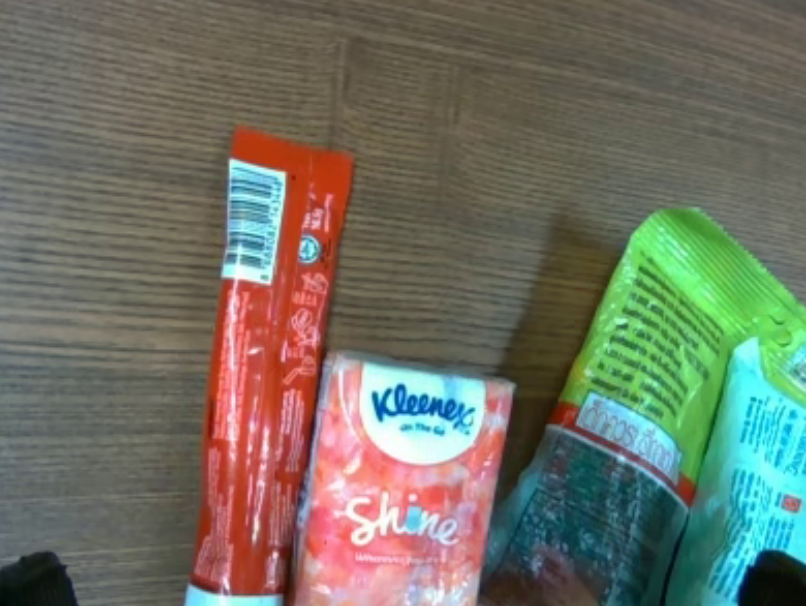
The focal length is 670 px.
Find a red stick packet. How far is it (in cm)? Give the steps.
Position in the image: (288, 195)
Opposite edges: (205, 409), (310, 422)
Size in pixels = sqrt((310 - 205)^2 + (422 - 409)^2) = 106 px
Actual size: about 2.8 cm
Distance = focal length * actual size / size in pixels = 670 * 2.8 / 106 = 17.7 cm
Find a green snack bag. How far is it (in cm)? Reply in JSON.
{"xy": [590, 516], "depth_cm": 20.7}
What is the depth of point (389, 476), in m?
0.178
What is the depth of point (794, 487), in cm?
20.8
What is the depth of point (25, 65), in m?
0.166
